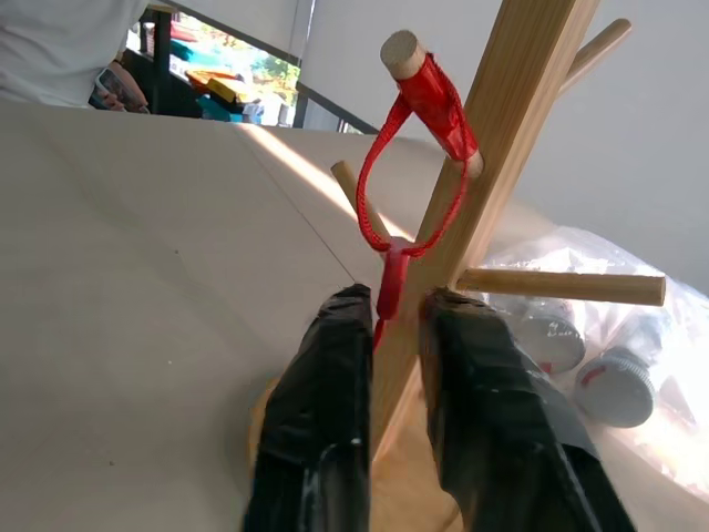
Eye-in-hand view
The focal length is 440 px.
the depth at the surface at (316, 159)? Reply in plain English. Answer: The picture puts the surface at (316, 159) at a depth of 590 millimeters.
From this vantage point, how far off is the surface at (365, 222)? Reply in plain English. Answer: From where the picture was taken, the surface at (365, 222) is about 108 millimeters away.
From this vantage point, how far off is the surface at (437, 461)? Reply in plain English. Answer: Looking through the camera, the surface at (437, 461) is about 76 millimeters away.
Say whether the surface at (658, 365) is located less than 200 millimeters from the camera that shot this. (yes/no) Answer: No.
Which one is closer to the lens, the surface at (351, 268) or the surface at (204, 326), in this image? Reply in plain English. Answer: Of the surface at (351, 268) and the surface at (204, 326), the one in front from the camera's view is the surface at (204, 326).
